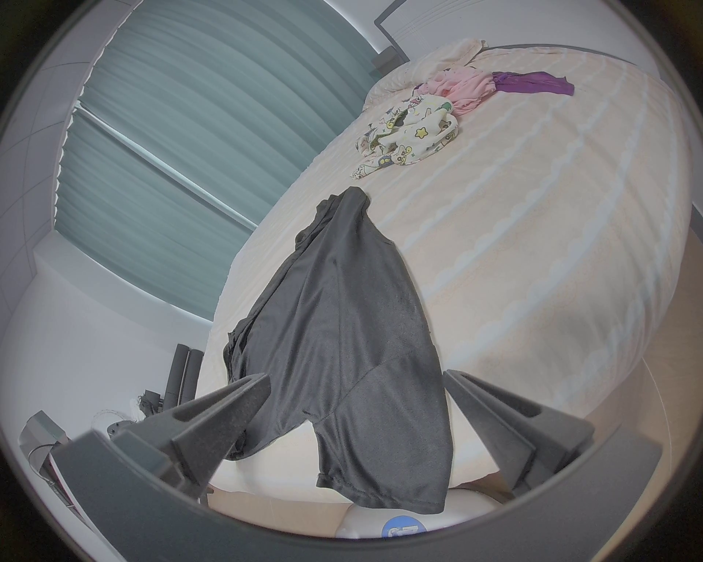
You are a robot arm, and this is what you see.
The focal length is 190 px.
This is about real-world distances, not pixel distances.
Measure the straight-line distance from the spot at (404, 433) to the spot at (267, 247).
=> 78.3 cm
What's the camera's distance to the spot at (226, 315)?
=> 77.2 cm
Give the depth of the spot at (423, 212) relative to the camera.
=> 25.5 cm
Range to the spot at (256, 206)?
=> 151.0 cm
